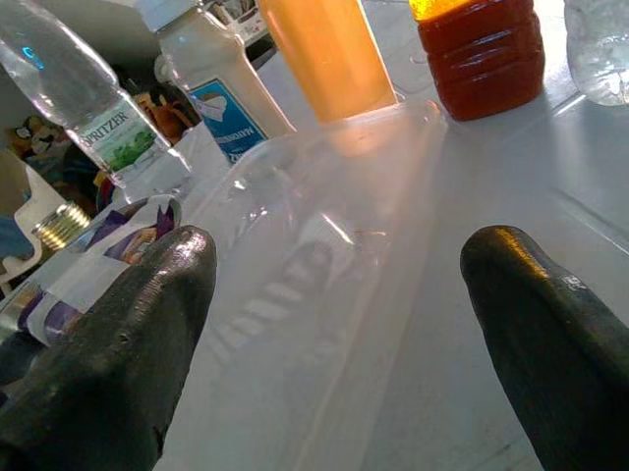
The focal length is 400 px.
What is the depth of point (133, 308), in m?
0.06
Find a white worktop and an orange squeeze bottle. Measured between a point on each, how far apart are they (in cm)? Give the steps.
White worktop: at (590, 177), depth ≈ 14.6 cm
Orange squeeze bottle: at (330, 55), depth ≈ 22.7 cm
Difference in the image plane ≈ 12.1 cm
Depth difference = 22.7 − 14.6 = 8.1 cm
Straight-line distance = √(difference in the image plane² + depth difference²) = √(12.1² + 8.1²) = 14.6 cm
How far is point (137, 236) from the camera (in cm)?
25.1
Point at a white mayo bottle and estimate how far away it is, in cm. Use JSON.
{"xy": [211, 82], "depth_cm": 26.5}
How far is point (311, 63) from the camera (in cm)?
23.1
